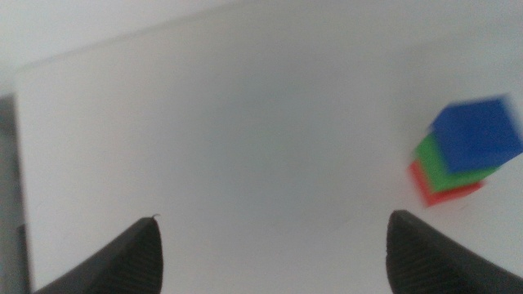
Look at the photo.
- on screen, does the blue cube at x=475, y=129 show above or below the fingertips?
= above
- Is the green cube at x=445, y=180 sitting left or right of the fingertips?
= right
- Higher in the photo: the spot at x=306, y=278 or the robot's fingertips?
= the robot's fingertips
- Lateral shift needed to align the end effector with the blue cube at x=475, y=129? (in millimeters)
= 171 right
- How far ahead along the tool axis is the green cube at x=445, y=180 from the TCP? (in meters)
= 0.212
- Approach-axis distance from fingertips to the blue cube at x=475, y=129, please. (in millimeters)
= 189
